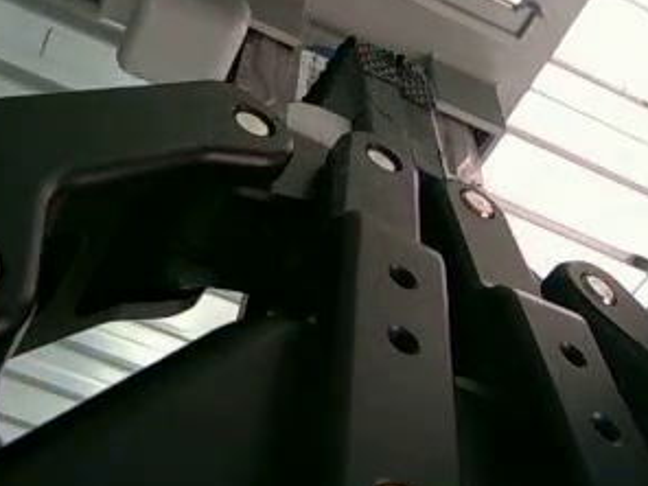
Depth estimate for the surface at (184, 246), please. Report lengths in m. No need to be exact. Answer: 0.11 m.
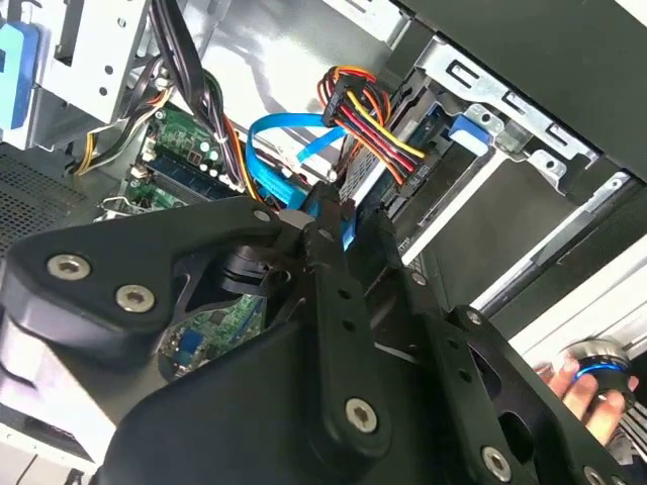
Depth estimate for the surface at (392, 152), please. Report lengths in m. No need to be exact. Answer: 0.18 m.
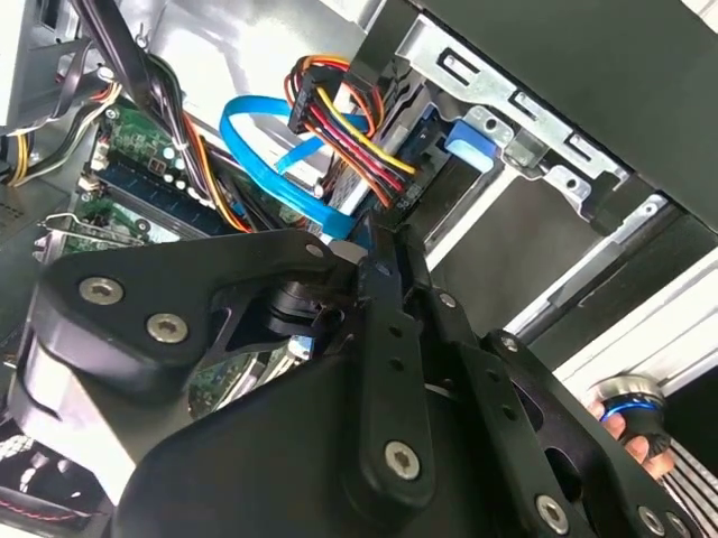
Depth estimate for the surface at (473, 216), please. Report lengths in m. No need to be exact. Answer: 0.17 m.
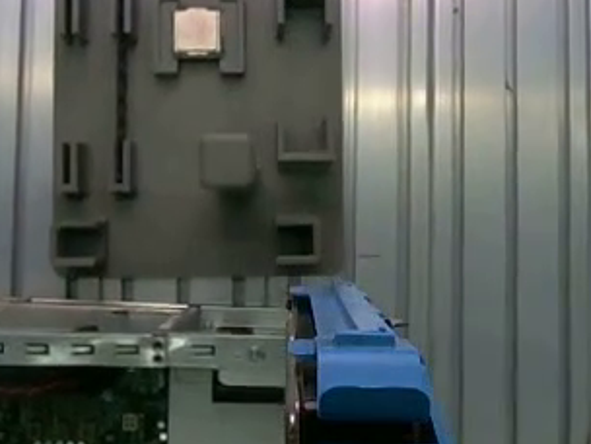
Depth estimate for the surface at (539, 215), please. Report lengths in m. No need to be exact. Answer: 0.57 m.
